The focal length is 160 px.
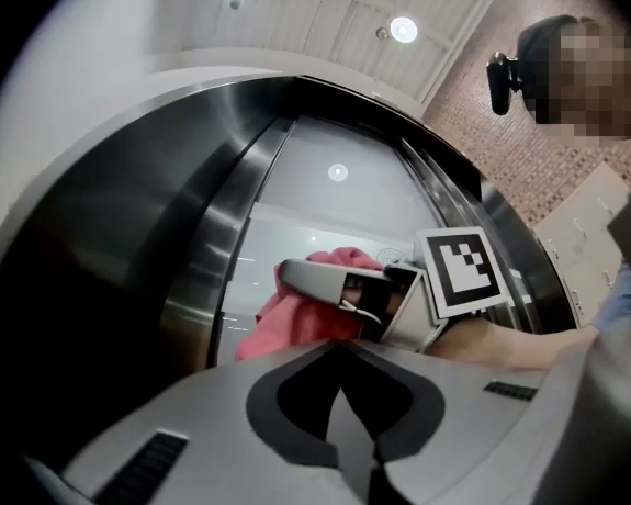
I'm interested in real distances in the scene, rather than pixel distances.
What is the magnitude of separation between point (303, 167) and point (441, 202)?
0.607 metres

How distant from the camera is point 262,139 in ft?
1.802

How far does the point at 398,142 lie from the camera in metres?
0.942

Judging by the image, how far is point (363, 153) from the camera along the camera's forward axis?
29.09 inches

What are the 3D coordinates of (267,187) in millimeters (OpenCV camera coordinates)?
(-129, -173, 418)

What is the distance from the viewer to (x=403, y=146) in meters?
0.891

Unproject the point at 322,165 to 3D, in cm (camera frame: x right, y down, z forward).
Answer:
(2.0, -31.4, 55.7)

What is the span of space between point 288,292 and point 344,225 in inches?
11.64

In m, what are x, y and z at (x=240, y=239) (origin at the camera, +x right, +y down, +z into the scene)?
(-0.147, -0.026, 0.314)

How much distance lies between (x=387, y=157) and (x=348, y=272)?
3.165 ft

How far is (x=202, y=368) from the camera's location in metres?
0.184

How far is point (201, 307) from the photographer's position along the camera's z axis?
224 millimetres

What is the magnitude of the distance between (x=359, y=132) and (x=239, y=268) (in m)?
1.168

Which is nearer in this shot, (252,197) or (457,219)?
(252,197)

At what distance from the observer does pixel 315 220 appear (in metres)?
0.393

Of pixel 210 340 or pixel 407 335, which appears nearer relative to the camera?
pixel 407 335

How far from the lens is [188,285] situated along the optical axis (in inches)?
8.99

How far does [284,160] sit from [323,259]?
493mm

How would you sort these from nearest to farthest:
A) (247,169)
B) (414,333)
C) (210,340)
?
(414,333) → (210,340) → (247,169)

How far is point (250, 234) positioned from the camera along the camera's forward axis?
12.89 inches

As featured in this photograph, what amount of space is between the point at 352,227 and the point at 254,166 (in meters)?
0.334

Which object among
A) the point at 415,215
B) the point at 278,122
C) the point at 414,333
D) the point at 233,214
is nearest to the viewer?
the point at 414,333
